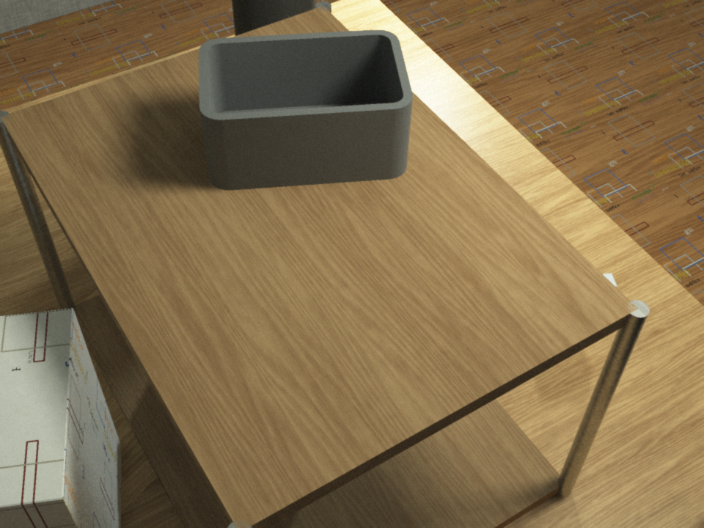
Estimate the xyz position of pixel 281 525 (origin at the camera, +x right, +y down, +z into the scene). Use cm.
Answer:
(-6.0, 22.3, 78.0)

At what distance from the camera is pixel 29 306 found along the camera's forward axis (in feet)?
3.103

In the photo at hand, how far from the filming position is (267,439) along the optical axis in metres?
0.550

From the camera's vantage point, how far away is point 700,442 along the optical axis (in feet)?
2.805

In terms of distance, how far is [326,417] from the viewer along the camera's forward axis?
0.560m

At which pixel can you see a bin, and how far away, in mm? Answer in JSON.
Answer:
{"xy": [304, 132], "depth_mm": 652}

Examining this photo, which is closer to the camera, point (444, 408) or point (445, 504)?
point (444, 408)

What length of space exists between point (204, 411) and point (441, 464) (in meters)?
0.321

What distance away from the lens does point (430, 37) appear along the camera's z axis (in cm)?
237.6

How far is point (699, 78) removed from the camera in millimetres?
2286

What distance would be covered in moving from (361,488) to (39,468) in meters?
0.303

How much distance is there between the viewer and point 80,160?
2.313 feet

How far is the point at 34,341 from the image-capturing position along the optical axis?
0.662 meters

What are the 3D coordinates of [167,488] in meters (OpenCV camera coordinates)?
(-0.161, 0.196, 0.800)

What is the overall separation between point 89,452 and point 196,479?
0.462 feet

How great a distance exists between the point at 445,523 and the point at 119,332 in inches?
14.52

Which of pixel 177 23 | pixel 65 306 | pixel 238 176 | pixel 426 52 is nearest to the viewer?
pixel 238 176

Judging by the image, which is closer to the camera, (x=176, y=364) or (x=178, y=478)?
(x=176, y=364)
